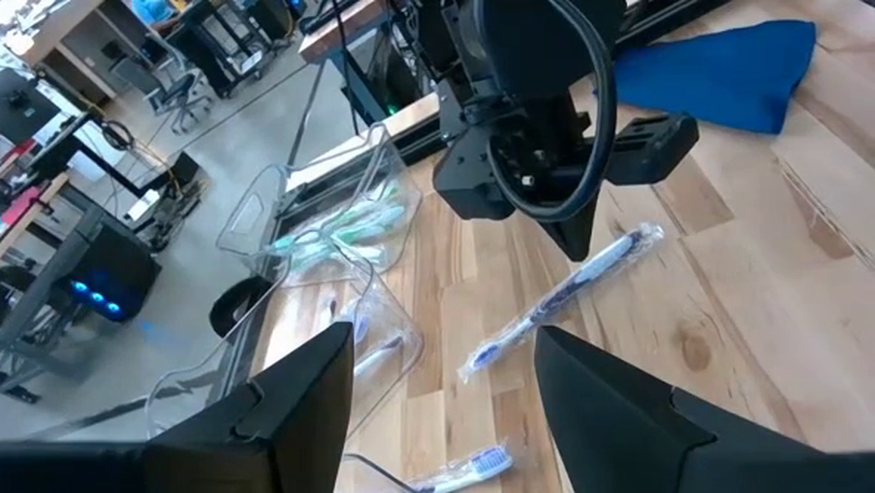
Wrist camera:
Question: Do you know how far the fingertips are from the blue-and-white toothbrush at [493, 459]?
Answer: The blue-and-white toothbrush at [493, 459] is 285 millimetres away.

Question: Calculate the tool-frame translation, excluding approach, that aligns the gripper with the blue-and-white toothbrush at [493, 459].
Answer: Move 55 millimetres to the right and 202 millimetres down.

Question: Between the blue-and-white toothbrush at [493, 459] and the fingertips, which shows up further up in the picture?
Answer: The fingertips are further up in the picture.

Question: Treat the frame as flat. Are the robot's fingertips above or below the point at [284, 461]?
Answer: The robot's fingertips appear above the point at [284, 461] in the frame.

